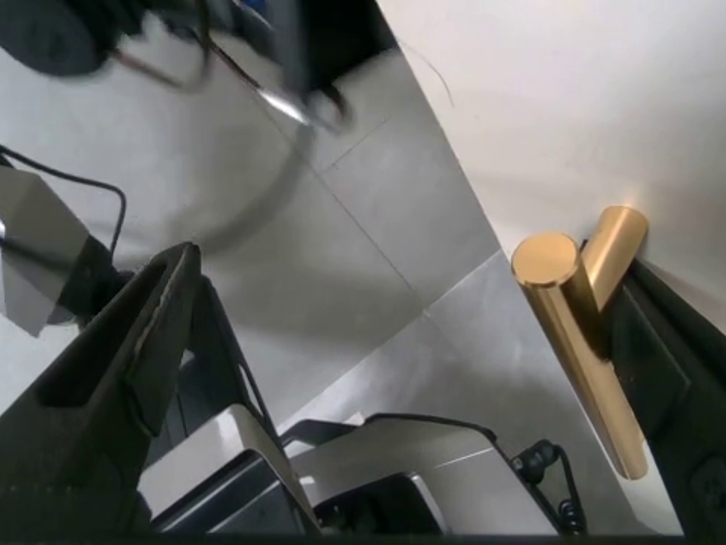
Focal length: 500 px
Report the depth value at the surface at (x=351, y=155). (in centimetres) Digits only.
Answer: 65.5
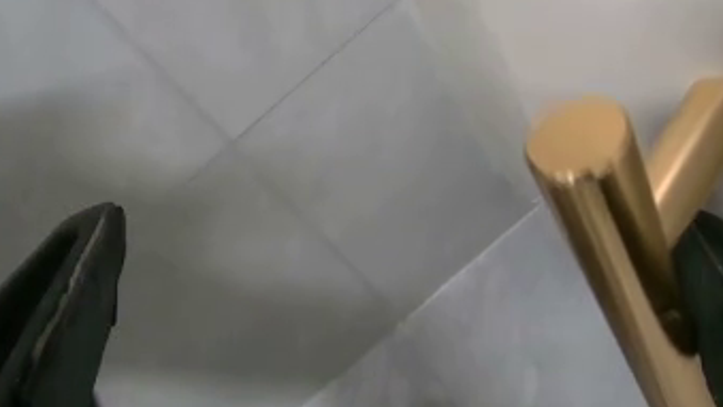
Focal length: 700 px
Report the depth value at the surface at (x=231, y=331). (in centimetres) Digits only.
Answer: 77.3
